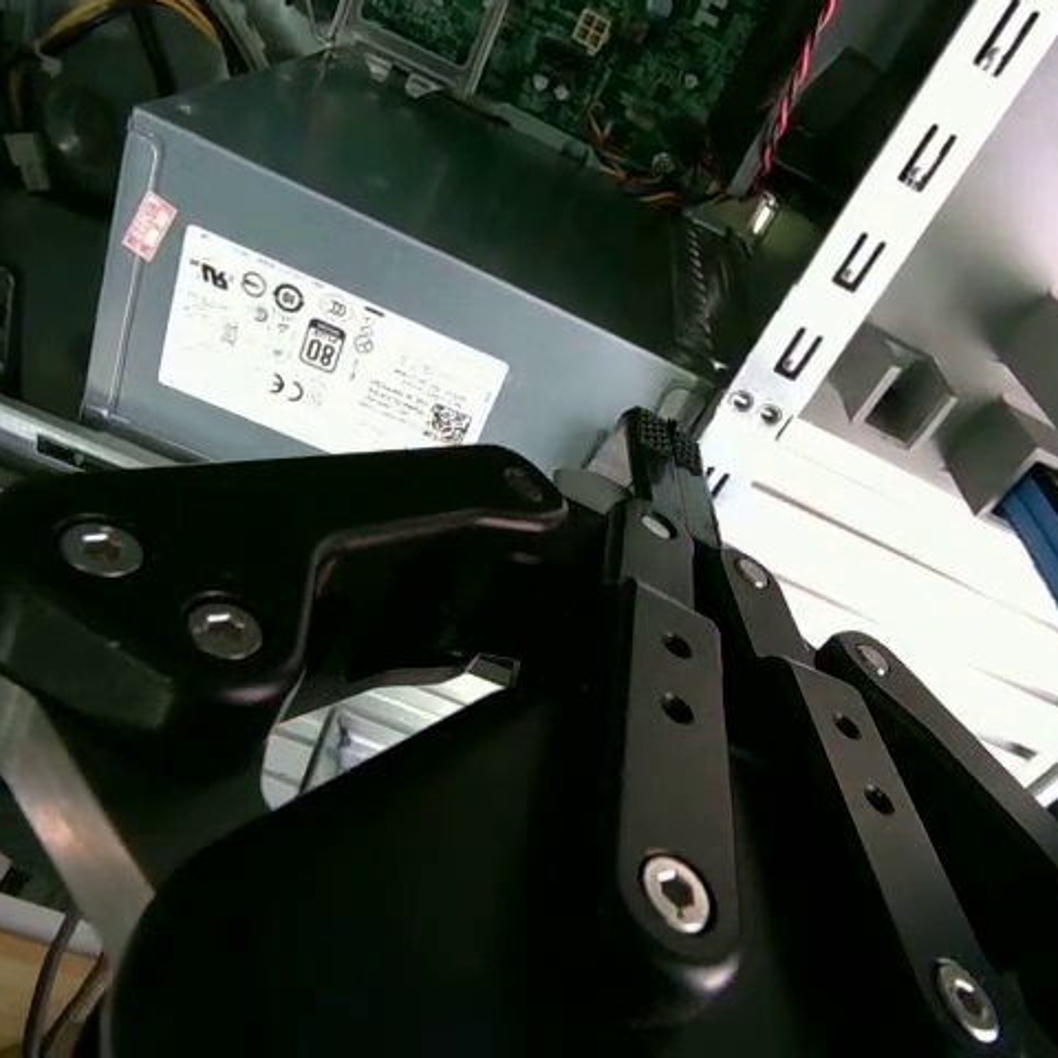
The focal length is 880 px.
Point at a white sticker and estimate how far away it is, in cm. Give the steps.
Position in the image: (276, 347)
Edge pixels: (172, 302), (480, 435)
Apparent span = sqrt((480 - 172)^2 + (435 - 302)^2) = 335 px
Real span: about 7.7 cm
Depth = focal length * real span / apparent span = 880 * 7.7 / 335 = 20.2 cm
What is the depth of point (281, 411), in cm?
21.6
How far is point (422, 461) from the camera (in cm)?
10.9
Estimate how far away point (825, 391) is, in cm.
37.4
